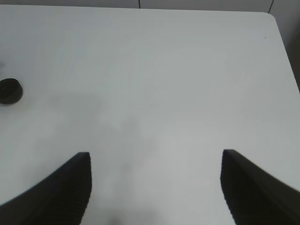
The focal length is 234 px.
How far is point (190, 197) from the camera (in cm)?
33.8
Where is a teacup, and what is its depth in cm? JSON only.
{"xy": [10, 91], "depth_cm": 41.8}
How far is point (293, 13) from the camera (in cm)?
61.2
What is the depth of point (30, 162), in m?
0.360
